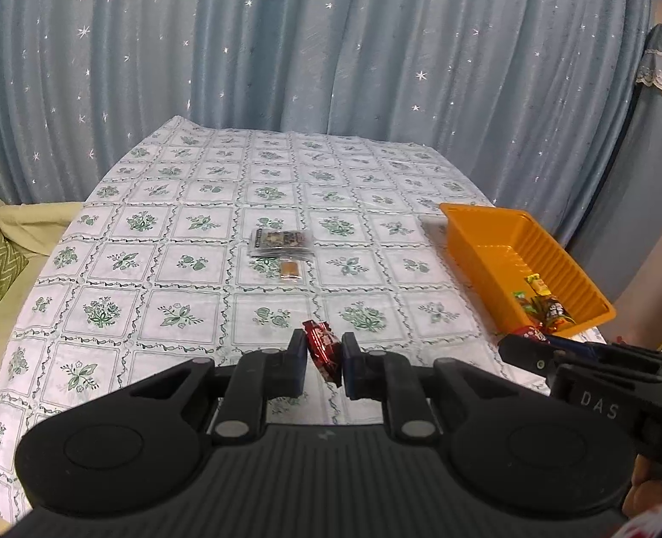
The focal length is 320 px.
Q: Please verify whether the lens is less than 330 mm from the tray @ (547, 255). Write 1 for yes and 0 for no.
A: 0
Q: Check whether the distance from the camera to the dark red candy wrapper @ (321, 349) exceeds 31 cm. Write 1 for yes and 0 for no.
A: 0
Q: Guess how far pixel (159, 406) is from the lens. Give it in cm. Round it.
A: around 6 cm
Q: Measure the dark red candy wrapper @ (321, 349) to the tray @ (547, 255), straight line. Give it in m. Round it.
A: around 0.50 m
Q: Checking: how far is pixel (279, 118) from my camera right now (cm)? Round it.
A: around 81 cm
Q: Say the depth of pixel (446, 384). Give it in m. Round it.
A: around 0.08 m
